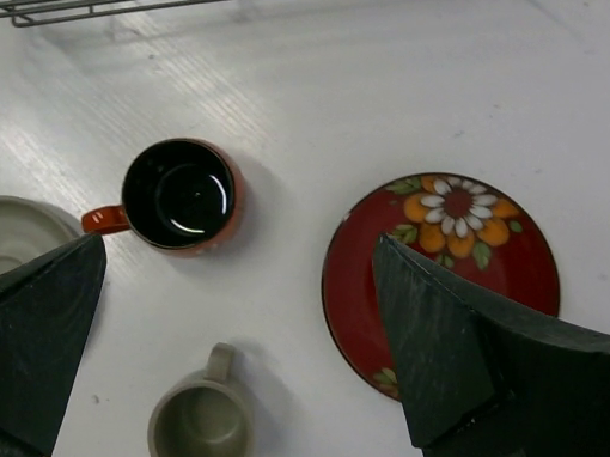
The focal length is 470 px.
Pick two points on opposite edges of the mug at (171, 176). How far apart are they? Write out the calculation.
Actual span ≈ 7.1 cm
Endpoints: (154, 246), (181, 139)
Apparent span = sqrt((181 - 154)^2 + (246 - 139)^2) = 110 px
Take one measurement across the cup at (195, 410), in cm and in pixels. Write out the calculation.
Actual span ≈ 6.1 cm
Endpoints: (154, 410), (250, 410)
Apparent span = 250 - 154 = 96 px
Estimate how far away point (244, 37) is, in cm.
36.8
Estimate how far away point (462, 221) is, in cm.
33.4
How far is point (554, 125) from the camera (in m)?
0.34
